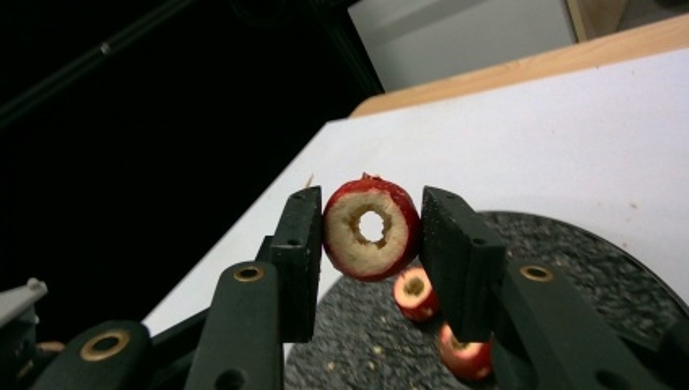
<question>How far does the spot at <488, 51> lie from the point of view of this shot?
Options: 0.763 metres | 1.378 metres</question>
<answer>1.378 metres</answer>
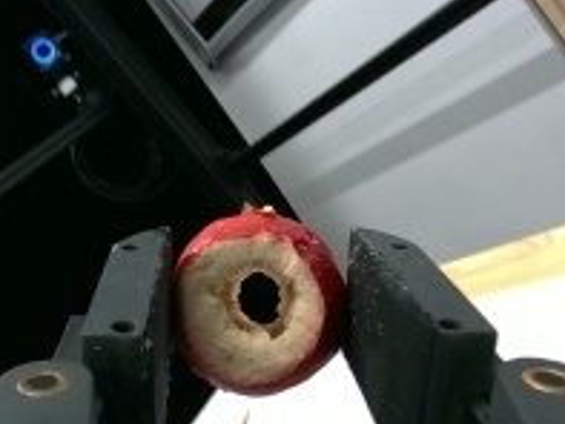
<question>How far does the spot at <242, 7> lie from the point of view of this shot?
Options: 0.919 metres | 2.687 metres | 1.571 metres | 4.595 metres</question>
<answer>1.571 metres</answer>
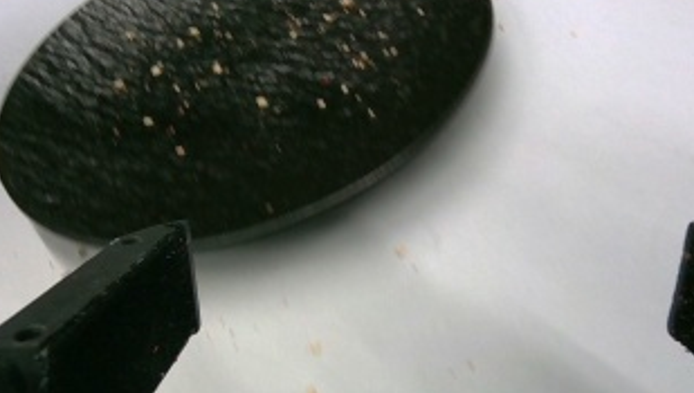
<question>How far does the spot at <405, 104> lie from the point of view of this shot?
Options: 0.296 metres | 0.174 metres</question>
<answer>0.174 metres</answer>
